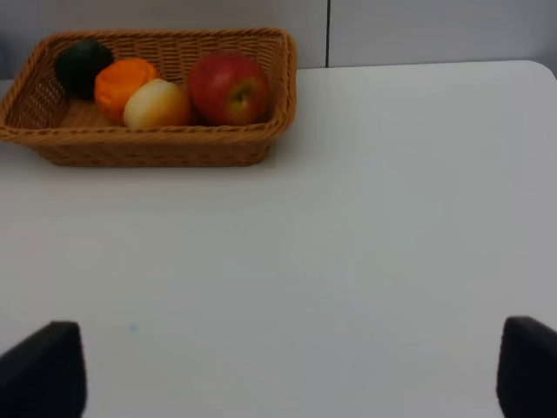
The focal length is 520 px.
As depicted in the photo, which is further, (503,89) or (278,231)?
(503,89)

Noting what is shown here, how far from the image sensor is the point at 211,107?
20.86 inches

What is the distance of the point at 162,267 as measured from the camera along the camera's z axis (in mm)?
473

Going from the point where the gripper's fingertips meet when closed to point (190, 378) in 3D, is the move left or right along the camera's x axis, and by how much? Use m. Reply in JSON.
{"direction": "left", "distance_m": 0.071}

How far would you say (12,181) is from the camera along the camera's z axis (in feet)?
1.833

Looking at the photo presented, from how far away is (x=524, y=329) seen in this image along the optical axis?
108mm

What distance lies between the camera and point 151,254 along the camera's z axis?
484 millimetres

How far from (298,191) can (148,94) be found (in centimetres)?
17.8

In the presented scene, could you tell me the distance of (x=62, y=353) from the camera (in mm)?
107

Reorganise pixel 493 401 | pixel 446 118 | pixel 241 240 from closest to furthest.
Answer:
pixel 493 401
pixel 241 240
pixel 446 118

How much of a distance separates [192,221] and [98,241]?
89 millimetres

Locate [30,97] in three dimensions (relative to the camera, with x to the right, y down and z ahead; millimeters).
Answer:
(-260, -121, 558)

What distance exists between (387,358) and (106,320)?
0.755 feet

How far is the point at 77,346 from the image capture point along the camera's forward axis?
0.117m

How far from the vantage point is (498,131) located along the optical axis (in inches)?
23.07

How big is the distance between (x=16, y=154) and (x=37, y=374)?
0.557m

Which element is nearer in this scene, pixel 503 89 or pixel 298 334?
pixel 298 334

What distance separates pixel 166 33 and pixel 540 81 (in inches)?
17.93

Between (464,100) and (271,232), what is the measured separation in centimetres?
30.4

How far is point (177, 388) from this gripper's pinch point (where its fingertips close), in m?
0.304

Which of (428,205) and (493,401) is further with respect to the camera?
(428,205)

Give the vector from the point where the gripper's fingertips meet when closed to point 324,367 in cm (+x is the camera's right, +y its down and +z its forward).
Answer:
(3.1, 8.7, 28.2)

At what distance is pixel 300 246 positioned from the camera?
485mm

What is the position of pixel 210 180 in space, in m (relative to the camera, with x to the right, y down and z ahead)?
(-0.071, -0.034, 0.550)

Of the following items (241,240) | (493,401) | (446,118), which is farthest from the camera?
(446,118)

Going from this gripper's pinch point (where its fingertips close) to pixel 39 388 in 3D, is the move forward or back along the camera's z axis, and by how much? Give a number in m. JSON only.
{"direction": "back", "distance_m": 0.020}

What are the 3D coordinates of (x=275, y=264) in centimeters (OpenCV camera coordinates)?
(-0.2, 4.6, 47.1)
